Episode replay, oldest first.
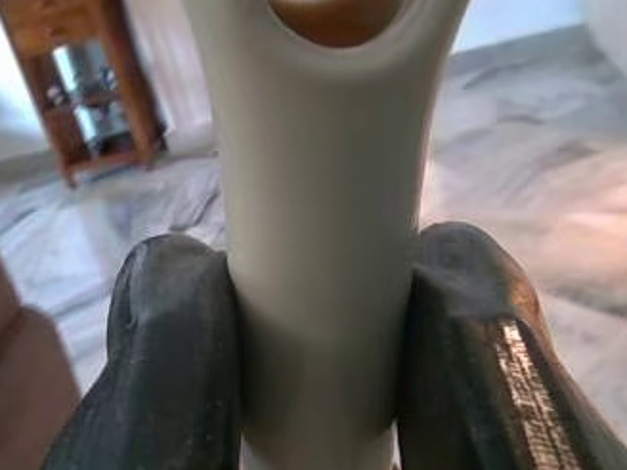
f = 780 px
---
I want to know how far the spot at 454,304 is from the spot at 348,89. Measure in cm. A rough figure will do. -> It comes to 3 centimeters.
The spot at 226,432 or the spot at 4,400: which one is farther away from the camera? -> The spot at 4,400, I'd say.
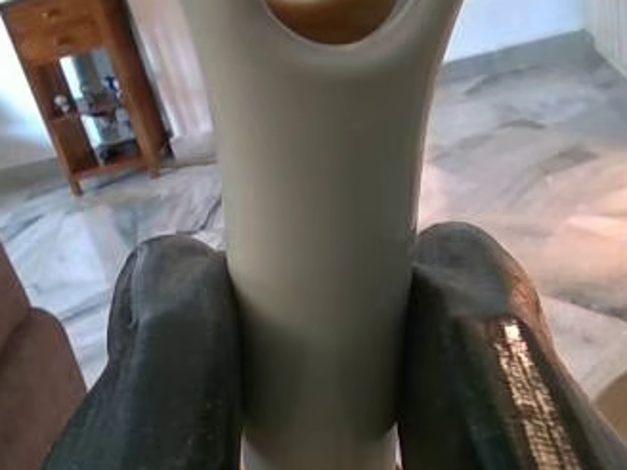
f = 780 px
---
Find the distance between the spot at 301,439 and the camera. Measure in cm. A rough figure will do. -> I'd say 9 centimeters.
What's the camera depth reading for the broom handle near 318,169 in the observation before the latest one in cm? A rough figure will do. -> I'd estimate 7 centimeters.
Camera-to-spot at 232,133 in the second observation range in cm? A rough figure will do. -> The spot at 232,133 in the second observation sits about 7 centimeters away.
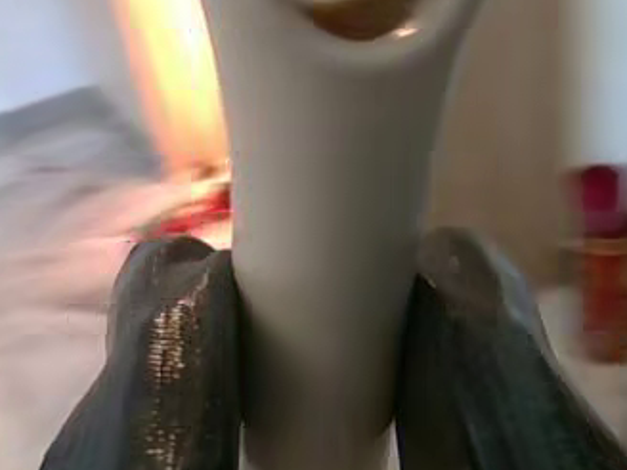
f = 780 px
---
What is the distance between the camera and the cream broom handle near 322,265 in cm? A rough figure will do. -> I'd say 8 centimeters.
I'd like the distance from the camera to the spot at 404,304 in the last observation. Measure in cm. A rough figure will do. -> Estimated at 8 centimeters.
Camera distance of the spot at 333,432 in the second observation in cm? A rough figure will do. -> 9 centimeters, roughly.
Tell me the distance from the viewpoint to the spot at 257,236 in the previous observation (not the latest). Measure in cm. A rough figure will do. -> It's 8 centimeters away.
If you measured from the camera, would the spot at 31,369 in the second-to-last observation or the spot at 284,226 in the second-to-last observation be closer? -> It looks like the spot at 284,226 in the second-to-last observation is nearer.
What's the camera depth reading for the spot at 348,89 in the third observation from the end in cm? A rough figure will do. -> Close to 7 centimeters.
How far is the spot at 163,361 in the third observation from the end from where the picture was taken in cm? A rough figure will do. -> It's about 7 centimeters away.
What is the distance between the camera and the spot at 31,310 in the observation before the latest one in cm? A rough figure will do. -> Somewhere near 92 centimeters.
